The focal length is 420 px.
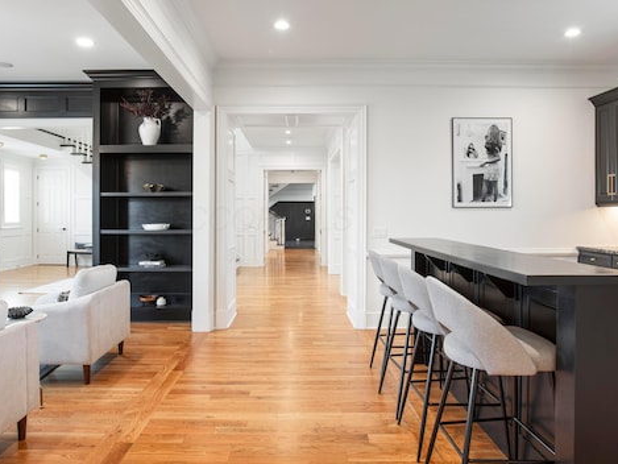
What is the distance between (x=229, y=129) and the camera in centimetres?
492

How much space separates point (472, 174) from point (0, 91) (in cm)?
585

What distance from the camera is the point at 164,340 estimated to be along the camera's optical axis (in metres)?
4.28

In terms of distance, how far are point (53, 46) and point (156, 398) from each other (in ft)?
11.4

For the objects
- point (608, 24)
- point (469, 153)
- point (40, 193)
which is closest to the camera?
point (608, 24)

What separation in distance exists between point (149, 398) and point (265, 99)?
3.29 meters

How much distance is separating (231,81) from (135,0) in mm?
2357

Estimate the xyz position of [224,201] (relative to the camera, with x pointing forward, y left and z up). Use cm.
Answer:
(477, 98, 36)

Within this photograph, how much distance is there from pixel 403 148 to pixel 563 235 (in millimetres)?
2048

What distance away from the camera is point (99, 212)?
15.5ft

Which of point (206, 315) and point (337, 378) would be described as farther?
point (206, 315)

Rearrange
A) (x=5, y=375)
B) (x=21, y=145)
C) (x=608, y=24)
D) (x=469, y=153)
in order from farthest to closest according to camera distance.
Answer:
(x=21, y=145)
(x=469, y=153)
(x=608, y=24)
(x=5, y=375)

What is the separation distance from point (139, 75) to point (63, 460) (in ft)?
13.0

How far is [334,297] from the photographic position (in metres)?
6.67

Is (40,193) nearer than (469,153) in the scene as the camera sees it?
No

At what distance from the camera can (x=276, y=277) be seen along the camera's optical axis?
8524mm

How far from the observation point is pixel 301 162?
33.2 ft

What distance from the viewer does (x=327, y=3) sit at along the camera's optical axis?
340 centimetres

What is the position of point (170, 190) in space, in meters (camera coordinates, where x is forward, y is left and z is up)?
(5.09, 1.72, 0.52)

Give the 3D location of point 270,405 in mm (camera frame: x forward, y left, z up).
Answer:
(2941, 273, -1191)

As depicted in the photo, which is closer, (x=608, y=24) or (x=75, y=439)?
(x=75, y=439)

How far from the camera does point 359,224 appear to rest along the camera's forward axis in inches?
196

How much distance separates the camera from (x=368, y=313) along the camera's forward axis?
4945 millimetres
